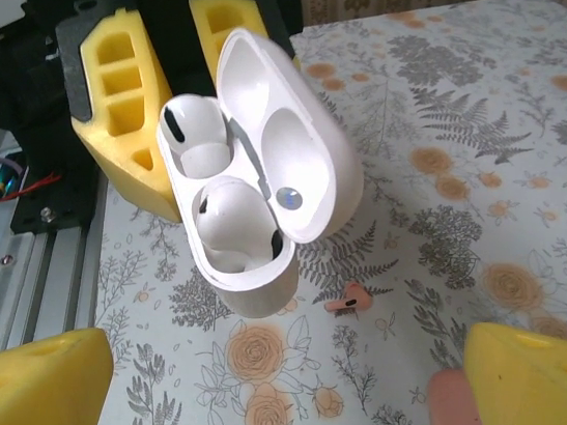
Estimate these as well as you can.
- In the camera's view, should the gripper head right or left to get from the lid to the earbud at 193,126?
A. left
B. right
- A
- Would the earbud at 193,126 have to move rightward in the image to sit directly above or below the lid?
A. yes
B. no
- A
